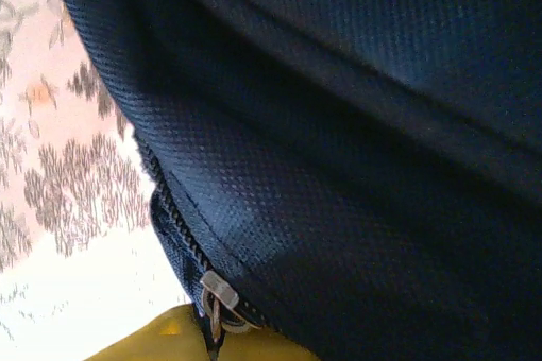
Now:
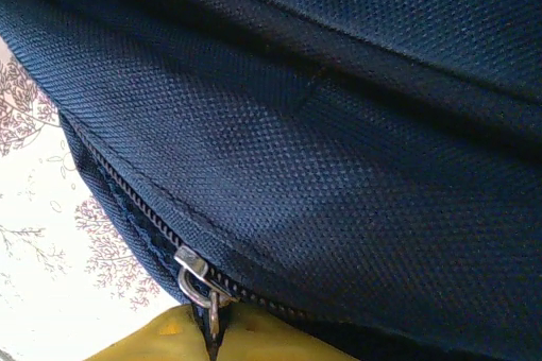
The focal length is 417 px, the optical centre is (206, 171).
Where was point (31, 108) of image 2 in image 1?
[93, 208]
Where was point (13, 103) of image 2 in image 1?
[72, 198]
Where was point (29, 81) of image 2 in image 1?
[89, 175]
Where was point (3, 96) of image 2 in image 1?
[61, 188]
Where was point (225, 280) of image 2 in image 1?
moved
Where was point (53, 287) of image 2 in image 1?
out of view
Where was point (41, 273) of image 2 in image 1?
out of view
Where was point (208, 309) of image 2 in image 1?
on the gripper
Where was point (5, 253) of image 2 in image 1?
out of view
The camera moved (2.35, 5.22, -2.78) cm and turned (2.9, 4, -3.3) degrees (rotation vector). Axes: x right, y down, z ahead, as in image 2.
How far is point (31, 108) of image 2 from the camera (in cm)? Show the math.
Match in image 1: (93, 208)
Lens distortion: small
Corrected for the turn = (93, 208) rotated by (-2.9, -4, 3.3) degrees = (58, 223)
Disparity in y = 223 - 108 = 115 px
Pixels from centre = 223 - 171 = 52 px
Depth = (focal length * move down - pixels from centre * move ahead) / disparity = (417 * 5.22 - 52 * (-2.78)) / 115 = (2176.74 - (-144.56)) / 115 = 2321.3 / 115 = 20.2 cm
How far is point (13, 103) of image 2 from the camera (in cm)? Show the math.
Match in image 1: (72, 198)
Lens distortion: small
Corrected for the turn = (72, 198) rotated by (-2.9, -4, 3.3) degrees = (36, 211)
Disparity in y = 211 - 103 = 108 px
Pixels from centre = 211 - 171 = 40 px
Depth = (focal length * move down - pixels from centre * move ahead) / disparity = (417 * 5.22 - 40 * (-2.78)) / 108 = (2176.74 - (-111.2)) / 108 = 2287.94 / 108 = 21.2 cm
